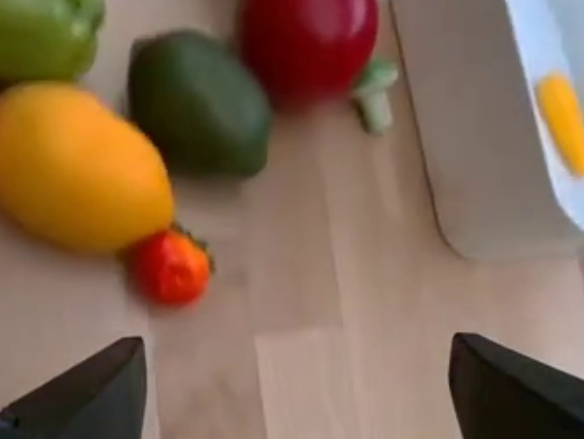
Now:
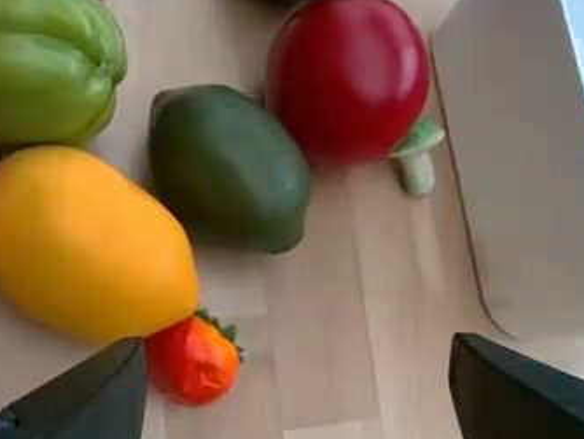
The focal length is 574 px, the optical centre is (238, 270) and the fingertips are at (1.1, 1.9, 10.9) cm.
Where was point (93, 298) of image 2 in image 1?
[81, 207]
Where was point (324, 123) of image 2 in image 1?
[284, 63]
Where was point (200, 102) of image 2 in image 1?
[171, 44]
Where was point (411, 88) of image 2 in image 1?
[362, 28]
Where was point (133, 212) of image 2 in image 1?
[115, 137]
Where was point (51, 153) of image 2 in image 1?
[43, 87]
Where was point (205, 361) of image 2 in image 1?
[178, 264]
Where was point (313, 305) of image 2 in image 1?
[281, 228]
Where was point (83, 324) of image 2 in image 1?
[74, 235]
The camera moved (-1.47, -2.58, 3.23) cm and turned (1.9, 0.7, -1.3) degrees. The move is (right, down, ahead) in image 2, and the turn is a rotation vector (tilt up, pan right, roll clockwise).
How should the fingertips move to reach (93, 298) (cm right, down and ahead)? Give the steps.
Match in image 1: (81, 207)
Lens distortion: small
With the camera's turn undone = (81, 207) rotated by (-1.9, -0.7, 1.3) degrees = (75, 222)
Parallax in y = 222 - 298 = -76 px
Pixels from centre = 222 - 270 = -48 px
Depth = (focal length · move down - pixels from centre · move ahead) / parallax = (574 · (-2.58) - (-48) · 3.23) / (-76) = (-1480.92 - (-155.04)) / (-76) = -1325.88 / (-76) = 17.4 cm
Right of the camera = (x - centre x) · depth / focal length = (93 - 238) · 17.4 / 574 = -4.4 cm
Down from the camera = (y - centre y) · depth / focal length = (298 - 270) · 17.4 / 574 = 0.8 cm
From the fingertips = (right, down, depth) - fingertips = (-4.4, 0.8, 17.4) - (1.1, 1.9, 10.9) = (-5.5, -1.1, 6.5) cm
Is that point where the fingertips would close? no
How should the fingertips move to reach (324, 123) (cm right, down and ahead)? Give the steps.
Match in image 1: (284, 63)
Lens distortion: small
With the camera's turn undone = (284, 63) rotated by (-1.9, -0.7, 1.3) degrees = (281, 85)
Parallax in x = 281 - 324 = -43 px
Pixels from centre = 281 - 238 = 43 px
Depth = (focal length · move right - pixels from centre · move ahead) / parallax = (574 · (-1.47) - 43 · 3.23) / (-43) = (-843.78 - 138.89) / (-43) = -982.67 / (-43) = 22.9 cm
Right of the camera = (x - centre x) · depth / focal length = (324 - 238) · 22.9 / 574 = 3.4 cm
Down from the camera = (y - centre y) · depth / focal length = (123 - 270) · 22.9 / 574 = -5.9 cm
From the fingertips = (right, down, depth) - fingertips = (3.4, -5.9, 22.9) - (1.1, 1.9, 10.9) = (2.3, -7.8, 12.0) cm
Is that point where the fingertips would close? no
